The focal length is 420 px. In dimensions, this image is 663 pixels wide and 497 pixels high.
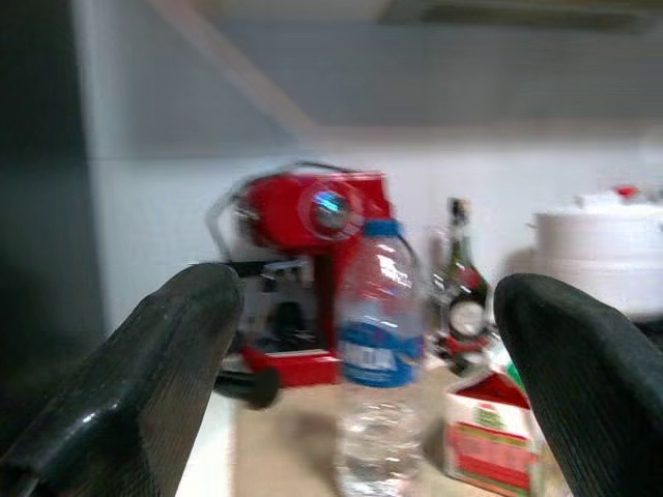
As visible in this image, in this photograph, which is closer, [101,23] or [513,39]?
[101,23]

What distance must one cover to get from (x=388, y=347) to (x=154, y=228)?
1.825 feet

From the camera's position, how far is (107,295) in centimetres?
69.0

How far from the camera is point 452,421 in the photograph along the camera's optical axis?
13.15 inches

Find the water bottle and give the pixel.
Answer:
(374,352)

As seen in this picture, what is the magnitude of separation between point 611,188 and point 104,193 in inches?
39.38

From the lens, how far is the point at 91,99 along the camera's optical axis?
678mm

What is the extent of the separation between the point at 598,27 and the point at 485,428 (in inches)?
35.69

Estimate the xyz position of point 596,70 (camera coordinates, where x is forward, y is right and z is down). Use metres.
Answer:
(0.872, 0.549, -0.378)

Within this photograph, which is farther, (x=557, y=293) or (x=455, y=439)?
(x=455, y=439)

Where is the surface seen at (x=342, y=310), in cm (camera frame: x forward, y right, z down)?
(30.2, 0.6, 4.3)

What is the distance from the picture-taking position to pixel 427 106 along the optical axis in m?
0.82

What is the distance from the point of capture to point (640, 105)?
2.940ft

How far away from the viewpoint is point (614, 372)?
6.2 centimetres

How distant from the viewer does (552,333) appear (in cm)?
7.7

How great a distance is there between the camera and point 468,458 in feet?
1.07

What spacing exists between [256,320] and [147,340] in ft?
2.07
